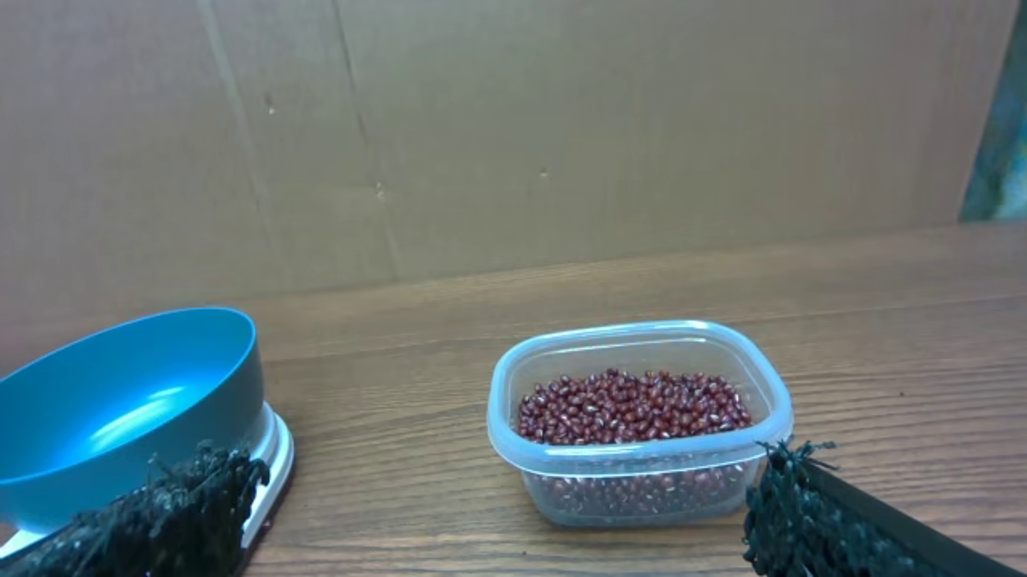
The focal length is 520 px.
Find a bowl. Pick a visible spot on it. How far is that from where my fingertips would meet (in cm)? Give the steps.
Where the fingertips would meet: at (507, 476), depth ≈ 9.5 cm
Bowl: at (668, 481), depth ≈ 25.4 cm
Forward = object depth − fingertip depth = 25.4 − 9.5 = 15.9 cm
Right of the fingertips ≈ 7.8 cm
Down from the fingertips ≈ 6.1 cm
Straight-line distance = √(forward² + right² + down²) = √(15.9² + 7.8² + 6.1²) = 18.7 cm
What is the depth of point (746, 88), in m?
0.544
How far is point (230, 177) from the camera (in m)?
0.596
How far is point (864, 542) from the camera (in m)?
0.068
